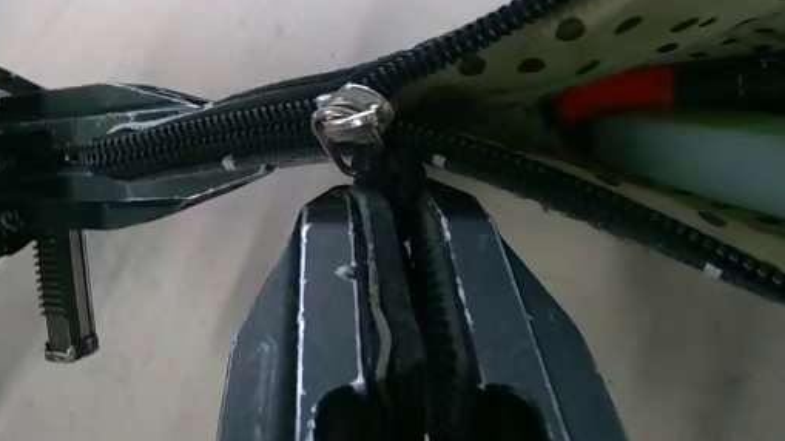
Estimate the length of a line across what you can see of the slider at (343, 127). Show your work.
True span ~ 1.1 cm
Endpoints: (324, 146), (379, 95)
Span in the image = sqrt((379 - 324)**2 + (146 - 95)**2) = 75 px
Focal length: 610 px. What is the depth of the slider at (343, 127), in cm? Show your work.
Distance = focal length * true span / span in the image = 610 * 1.1 / 75 = 8.9 cm
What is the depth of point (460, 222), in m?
0.075
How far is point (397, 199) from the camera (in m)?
0.088
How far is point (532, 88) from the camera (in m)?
0.096
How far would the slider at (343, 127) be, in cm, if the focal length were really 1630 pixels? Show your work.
Distance = focal length * true span / span in the image = 1630 * 1.1 / 75 = 23.9 cm
